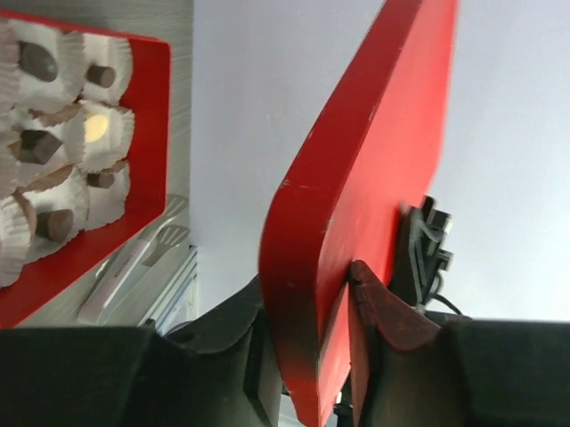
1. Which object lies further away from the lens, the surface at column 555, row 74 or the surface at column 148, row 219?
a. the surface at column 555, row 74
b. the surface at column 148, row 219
a
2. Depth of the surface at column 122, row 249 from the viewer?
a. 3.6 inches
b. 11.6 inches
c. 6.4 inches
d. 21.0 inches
d
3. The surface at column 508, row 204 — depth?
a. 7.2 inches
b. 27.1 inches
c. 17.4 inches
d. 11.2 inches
b
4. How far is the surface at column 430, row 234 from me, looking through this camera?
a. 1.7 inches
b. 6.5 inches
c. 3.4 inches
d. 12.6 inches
d
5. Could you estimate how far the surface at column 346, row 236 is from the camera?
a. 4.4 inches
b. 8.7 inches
a
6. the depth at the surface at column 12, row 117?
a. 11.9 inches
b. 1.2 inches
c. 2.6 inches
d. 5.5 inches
a
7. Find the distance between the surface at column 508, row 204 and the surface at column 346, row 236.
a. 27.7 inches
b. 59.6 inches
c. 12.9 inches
a
